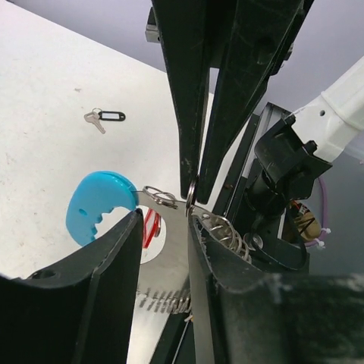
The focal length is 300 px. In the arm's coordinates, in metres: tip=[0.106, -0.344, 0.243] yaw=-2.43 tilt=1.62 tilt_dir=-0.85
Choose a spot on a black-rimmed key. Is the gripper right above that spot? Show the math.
Black-rimmed key: pixel (105, 117)
Going straight down, the gripper lands at: (115, 341)
Offset right in the picture ~ -0.071 m
Offset up in the picture ~ 0.353 m
Picture right, in the arm's axes = (cos(yaw), sin(yaw)) = (cos(-2.43), sin(-2.43)) = (-0.757, -0.653)
Picture up, in the arm's axes = (-sin(yaw), cos(yaw)) = (0.653, -0.757)
Move = offset right * picture right + offset up * picture up = -0.071 * (-0.757, -0.653) + 0.353 * (0.653, -0.757) = (0.284, -0.221) m
New position = tip + move = (0.106, -0.344) + (0.284, -0.221) = (0.390, -0.565) m
Distance to move = sqrt(0.284**2 + (-0.221)**2) = 0.360 m
Lined up (within 0.02 m)? 0.360 >= 0.02, so no
